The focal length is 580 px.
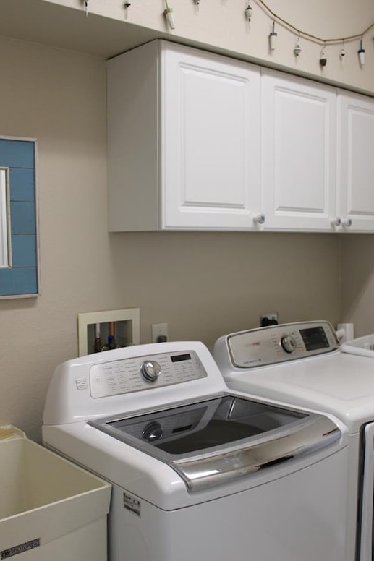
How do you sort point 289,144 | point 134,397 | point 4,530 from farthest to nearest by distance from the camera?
point 289,144, point 134,397, point 4,530

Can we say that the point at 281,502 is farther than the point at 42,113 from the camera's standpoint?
No

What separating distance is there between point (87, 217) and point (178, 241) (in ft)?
1.35

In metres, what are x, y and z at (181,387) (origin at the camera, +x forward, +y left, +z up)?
(1.85, 0.02, -0.34)

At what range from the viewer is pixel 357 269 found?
2891 mm

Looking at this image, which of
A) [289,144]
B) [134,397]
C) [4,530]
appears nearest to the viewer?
[4,530]

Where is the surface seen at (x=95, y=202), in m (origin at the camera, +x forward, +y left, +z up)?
(2.04, 0.32, 0.27)

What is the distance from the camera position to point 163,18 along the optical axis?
175 cm

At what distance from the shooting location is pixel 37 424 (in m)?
1.90

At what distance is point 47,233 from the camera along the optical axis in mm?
1920

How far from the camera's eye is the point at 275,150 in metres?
2.09

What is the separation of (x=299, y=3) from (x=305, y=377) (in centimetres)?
136

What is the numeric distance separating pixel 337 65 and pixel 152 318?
47.7 inches

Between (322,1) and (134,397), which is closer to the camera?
(134,397)

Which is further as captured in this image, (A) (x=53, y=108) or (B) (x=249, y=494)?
(A) (x=53, y=108)

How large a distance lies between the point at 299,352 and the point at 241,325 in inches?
12.5

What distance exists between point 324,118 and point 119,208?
90 centimetres

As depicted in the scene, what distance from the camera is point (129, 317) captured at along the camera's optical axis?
2128 mm

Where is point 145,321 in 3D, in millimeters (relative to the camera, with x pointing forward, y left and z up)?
(2189, 157, -154)

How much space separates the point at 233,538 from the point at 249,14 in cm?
161

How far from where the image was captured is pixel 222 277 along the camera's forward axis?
8.02ft

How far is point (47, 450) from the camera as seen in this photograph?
5.38 ft

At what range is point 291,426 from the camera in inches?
61.6
